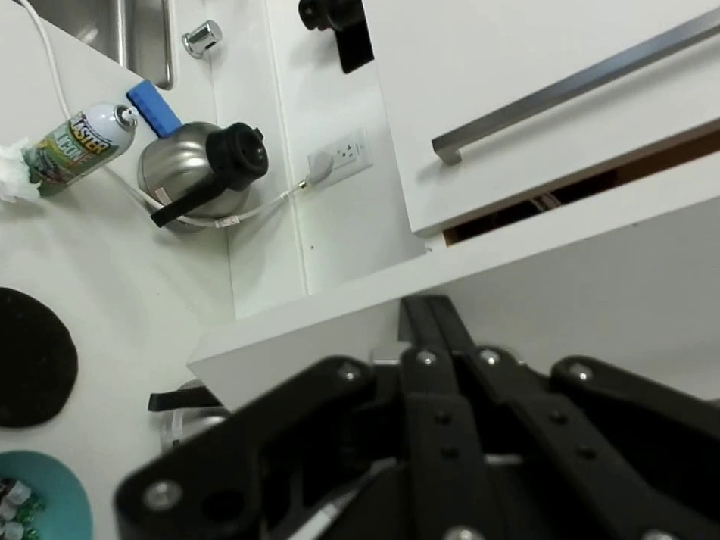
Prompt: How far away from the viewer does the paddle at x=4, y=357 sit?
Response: The camera sees the paddle at x=4, y=357 at a depth of 24.2 in.

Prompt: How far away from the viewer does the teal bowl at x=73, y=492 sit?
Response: The camera sees the teal bowl at x=73, y=492 at a depth of 23.9 in.

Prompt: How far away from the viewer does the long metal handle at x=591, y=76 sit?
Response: The camera sees the long metal handle at x=591, y=76 at a depth of 16.5 in.

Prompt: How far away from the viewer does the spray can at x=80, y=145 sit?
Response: The camera sees the spray can at x=80, y=145 at a depth of 25.7 in.

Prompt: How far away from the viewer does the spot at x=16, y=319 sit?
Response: The camera sees the spot at x=16, y=319 at a depth of 25.2 in.

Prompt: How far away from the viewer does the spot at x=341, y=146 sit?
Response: The camera sees the spot at x=341, y=146 at a depth of 38.3 in.

